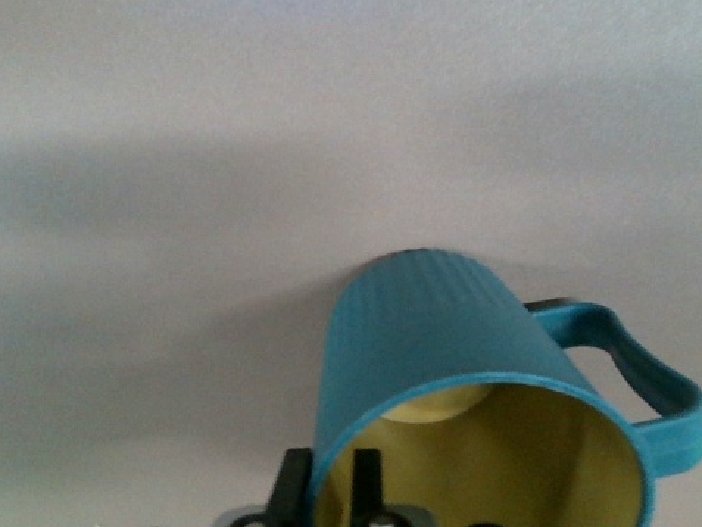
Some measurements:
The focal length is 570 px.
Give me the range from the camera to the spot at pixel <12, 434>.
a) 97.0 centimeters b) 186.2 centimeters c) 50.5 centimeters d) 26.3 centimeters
d
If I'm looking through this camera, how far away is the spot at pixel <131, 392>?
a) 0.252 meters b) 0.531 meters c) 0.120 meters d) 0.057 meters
a
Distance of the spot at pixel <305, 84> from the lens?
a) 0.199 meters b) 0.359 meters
a
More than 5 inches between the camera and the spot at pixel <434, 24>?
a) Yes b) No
a
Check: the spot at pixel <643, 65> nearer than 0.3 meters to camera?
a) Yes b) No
a
